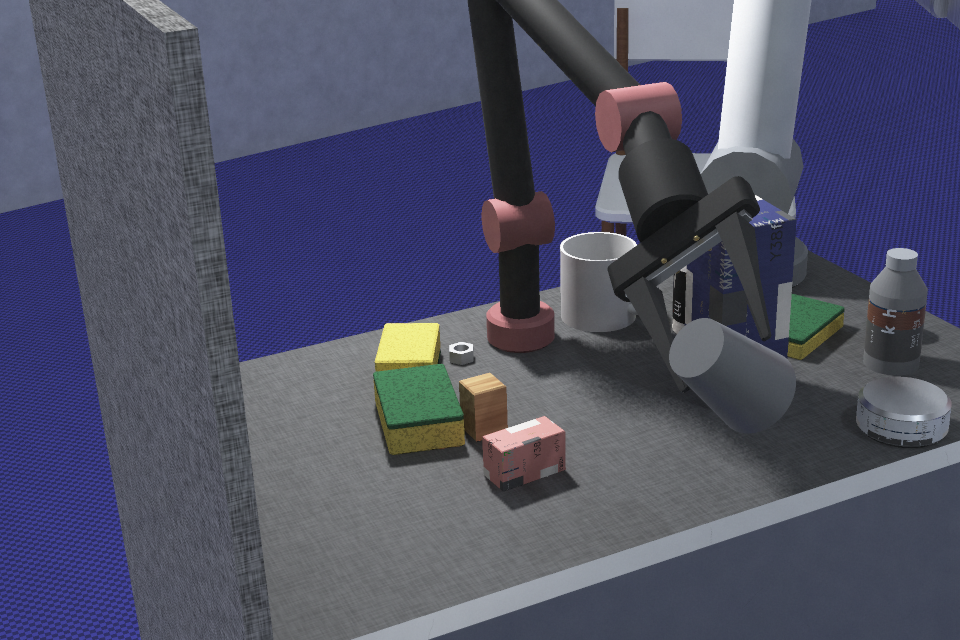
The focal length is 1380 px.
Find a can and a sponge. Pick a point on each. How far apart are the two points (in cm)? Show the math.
Can: at (903, 412), depth ≈ 127.5 cm
Sponge: at (418, 409), depth ≈ 131.5 cm
Gap across the image ≈ 45.1 cm
Depth gap = 131.5 - 127.5 = 4.0 cm
Distance = sqrt(gap across the image^2 + depth gap^2) = sqrt(45.1^2 + 4.0^2) = 45.3 cm
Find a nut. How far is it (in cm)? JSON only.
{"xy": [461, 353], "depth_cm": 146.5}
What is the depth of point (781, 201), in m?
1.553
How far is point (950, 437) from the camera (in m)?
1.299
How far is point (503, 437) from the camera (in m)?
1.246
